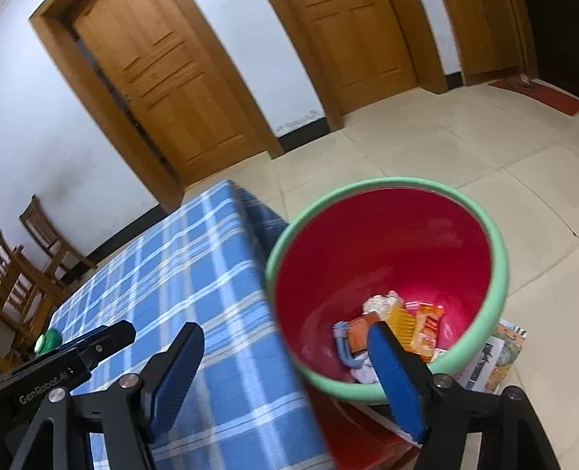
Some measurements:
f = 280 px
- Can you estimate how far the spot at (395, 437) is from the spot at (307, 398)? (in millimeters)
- 270 mm
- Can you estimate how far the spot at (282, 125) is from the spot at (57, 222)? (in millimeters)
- 2058 mm
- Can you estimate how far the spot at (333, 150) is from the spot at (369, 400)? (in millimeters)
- 1550 mm
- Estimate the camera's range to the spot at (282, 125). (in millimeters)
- 1694 mm
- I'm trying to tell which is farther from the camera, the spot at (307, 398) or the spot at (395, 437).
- the spot at (395, 437)
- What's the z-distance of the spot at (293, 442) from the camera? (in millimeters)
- 135 mm
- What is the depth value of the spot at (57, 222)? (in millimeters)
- 1776 mm
